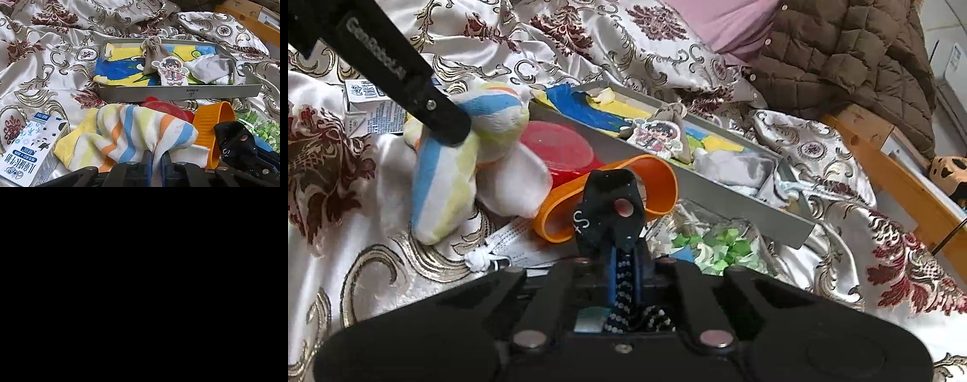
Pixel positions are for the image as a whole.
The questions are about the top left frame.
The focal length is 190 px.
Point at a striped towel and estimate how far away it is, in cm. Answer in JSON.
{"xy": [134, 133], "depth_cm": 16.1}
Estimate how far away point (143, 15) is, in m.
0.637
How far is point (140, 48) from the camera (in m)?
0.537
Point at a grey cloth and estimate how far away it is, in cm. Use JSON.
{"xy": [215, 68], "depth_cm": 42.1}
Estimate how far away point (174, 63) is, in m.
0.400
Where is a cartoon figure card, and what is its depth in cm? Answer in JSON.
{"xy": [172, 72], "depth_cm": 39.1}
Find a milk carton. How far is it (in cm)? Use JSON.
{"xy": [32, 148], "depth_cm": 18.6}
